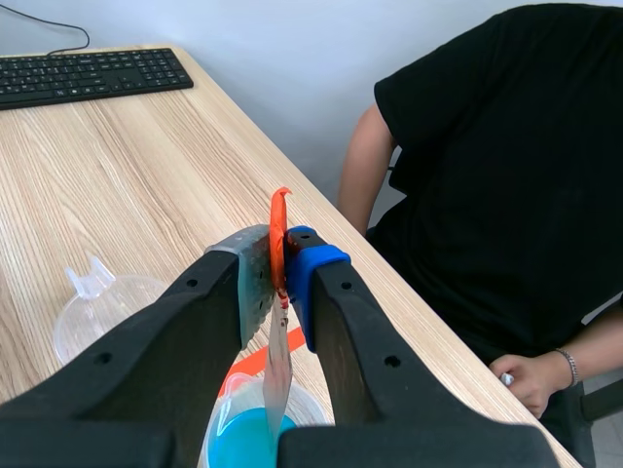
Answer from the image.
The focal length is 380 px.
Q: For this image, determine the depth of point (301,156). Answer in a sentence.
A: The depth is 37.1 inches.
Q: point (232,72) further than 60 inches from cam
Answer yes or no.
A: no
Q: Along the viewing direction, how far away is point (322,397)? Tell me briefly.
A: Estimated at 15.2 inches.
